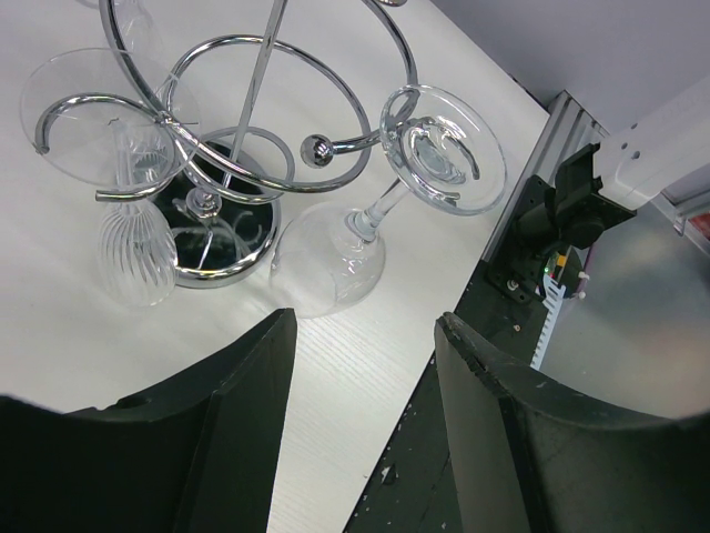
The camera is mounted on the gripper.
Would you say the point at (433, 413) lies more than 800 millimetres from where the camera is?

Nope.

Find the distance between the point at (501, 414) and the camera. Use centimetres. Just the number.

7.6

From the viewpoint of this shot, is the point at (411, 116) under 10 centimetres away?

Nope.

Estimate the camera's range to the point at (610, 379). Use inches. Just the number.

22.0

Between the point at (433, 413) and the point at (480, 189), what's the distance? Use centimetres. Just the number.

30.5

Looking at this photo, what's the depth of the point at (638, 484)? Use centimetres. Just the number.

4.4

